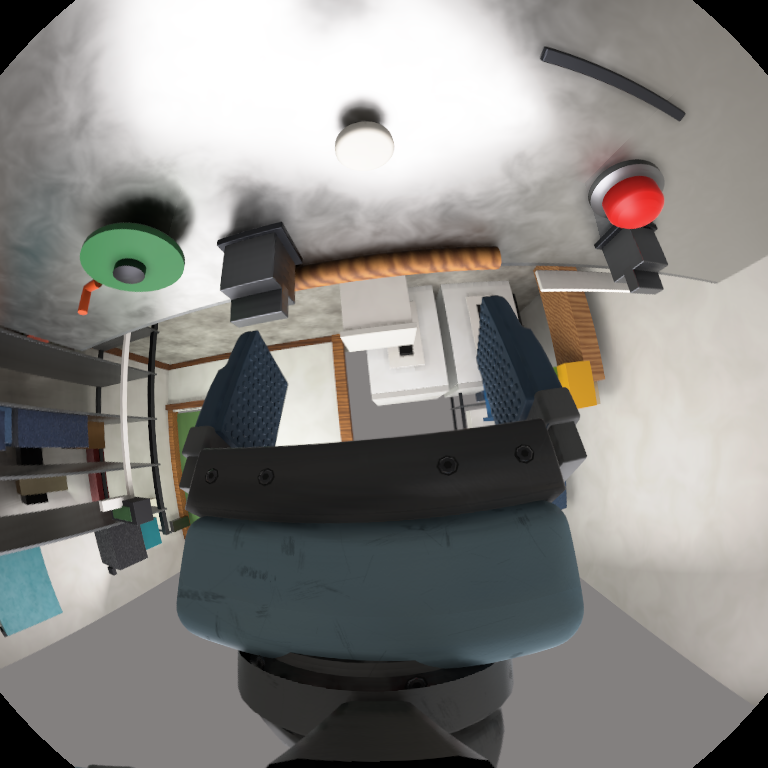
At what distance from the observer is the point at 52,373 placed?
138.3 cm

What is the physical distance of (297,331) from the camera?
10.557ft

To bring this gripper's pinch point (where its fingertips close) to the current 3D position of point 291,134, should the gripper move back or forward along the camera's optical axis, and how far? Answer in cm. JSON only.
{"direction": "forward", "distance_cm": 5.1}

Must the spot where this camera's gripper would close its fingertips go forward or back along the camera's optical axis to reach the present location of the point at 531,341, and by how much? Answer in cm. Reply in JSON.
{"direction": "back", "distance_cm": 4.0}

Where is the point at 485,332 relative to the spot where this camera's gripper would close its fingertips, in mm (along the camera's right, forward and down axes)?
(46, -16, -3)

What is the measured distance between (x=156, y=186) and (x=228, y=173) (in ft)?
0.259

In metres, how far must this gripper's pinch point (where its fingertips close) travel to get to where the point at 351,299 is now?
1.875

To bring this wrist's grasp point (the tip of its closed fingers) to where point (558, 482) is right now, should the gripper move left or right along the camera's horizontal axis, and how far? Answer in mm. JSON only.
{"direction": "right", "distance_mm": 43}

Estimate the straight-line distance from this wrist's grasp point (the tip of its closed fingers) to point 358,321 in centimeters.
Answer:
180.8

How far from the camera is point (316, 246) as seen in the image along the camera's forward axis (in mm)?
363

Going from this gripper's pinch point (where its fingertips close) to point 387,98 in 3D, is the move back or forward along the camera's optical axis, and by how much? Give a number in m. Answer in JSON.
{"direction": "forward", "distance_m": 0.027}

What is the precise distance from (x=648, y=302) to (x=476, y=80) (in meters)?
1.991

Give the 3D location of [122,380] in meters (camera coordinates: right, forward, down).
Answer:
(-1.639, 1.352, -0.022)

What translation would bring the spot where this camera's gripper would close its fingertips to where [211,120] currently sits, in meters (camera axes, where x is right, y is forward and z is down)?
(-0.133, 0.011, -0.193)

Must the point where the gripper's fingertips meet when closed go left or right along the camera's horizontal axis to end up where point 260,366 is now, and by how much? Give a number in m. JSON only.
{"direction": "left", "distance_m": 0.048}

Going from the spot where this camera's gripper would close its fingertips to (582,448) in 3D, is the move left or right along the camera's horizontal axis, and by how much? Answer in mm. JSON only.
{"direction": "right", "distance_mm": 57}

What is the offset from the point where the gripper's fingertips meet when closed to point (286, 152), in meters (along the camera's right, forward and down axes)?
(-0.082, 0.070, -0.190)

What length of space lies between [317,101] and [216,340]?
3.468 metres

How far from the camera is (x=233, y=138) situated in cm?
16.7

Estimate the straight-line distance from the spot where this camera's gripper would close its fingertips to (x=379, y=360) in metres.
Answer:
2.266
